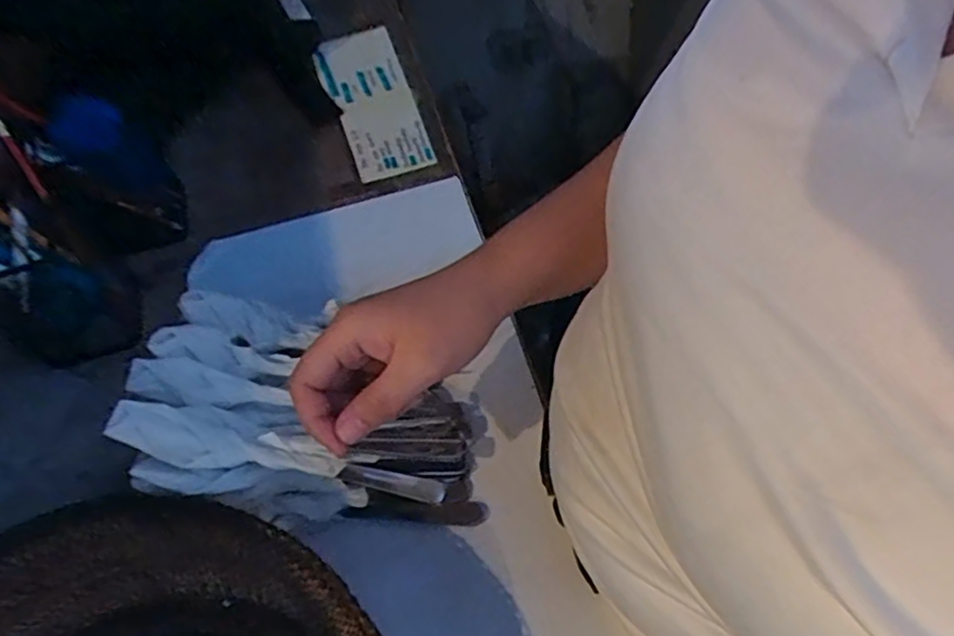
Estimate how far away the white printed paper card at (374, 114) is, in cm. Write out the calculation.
Endpoints: (345, 36), (401, 175)
Physical size: about 14.2 cm
Size in the image = sqrt((401 - 345)^2 + (175 - 36)^2) = 150 px
Focal length: about 640 px
Distance = focal length * physical size / size in the image = 640 * 14.2 / 150 = 60.6 cm
